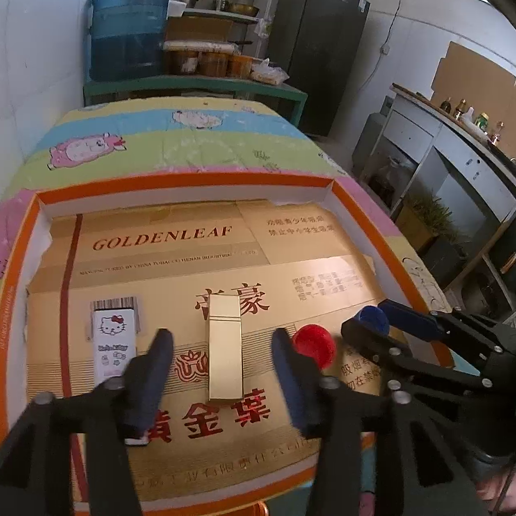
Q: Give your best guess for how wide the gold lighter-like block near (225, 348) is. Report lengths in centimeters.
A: 1.8 cm
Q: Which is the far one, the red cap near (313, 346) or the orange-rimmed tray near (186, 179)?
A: the orange-rimmed tray
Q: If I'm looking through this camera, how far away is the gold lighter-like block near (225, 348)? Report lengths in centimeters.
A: 12.7 cm
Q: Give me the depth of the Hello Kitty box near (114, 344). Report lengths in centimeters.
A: 12.3 cm
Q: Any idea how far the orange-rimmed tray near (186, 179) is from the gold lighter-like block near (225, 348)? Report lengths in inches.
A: 5.8 in
